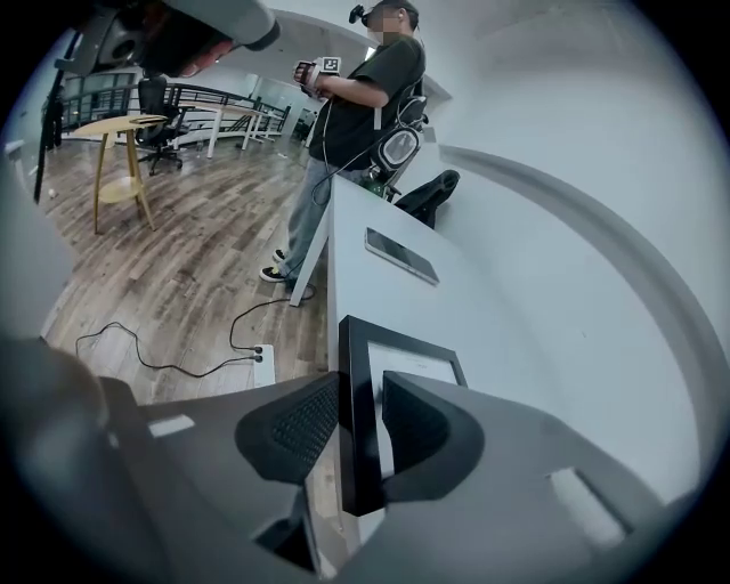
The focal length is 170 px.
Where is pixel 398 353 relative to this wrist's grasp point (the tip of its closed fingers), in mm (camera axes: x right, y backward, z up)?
(37, -34, -1)

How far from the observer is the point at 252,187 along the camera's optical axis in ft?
5.76

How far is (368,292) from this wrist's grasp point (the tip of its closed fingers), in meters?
0.12

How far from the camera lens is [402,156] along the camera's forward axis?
622 millimetres

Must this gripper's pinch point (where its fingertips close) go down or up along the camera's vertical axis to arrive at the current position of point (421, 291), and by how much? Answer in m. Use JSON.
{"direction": "up", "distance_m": 0.050}

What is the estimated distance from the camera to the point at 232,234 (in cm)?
113.2

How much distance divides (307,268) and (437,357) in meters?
0.80

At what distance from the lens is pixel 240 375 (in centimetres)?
62.0

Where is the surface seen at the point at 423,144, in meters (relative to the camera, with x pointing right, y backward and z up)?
(0.928, -2.098, 2.228)

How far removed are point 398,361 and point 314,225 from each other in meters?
0.83

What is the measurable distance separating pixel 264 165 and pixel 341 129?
2994 millimetres

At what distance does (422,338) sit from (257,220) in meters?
1.73

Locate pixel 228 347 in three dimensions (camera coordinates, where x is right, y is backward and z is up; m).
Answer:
(-0.636, -0.674, -0.274)

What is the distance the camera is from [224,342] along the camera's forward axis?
0.67 m

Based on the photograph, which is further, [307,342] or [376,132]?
[307,342]

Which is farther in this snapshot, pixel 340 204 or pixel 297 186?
pixel 297 186

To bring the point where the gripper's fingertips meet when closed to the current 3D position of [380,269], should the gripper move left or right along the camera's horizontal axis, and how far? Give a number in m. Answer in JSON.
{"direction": "right", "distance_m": 0.034}

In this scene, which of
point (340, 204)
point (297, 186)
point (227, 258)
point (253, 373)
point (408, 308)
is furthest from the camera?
point (297, 186)

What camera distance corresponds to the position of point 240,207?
1395mm

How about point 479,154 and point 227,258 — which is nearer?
point 227,258

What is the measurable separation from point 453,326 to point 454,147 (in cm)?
221.9

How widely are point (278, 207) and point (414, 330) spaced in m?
2.08

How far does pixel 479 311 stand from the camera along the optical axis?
1.288 ft

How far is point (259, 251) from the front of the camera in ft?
3.83

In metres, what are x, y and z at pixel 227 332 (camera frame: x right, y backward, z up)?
(-0.670, -0.712, -0.212)

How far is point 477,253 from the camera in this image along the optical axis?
3.844 ft

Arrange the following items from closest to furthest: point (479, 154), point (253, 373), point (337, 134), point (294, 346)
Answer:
point (337, 134) < point (253, 373) < point (294, 346) < point (479, 154)
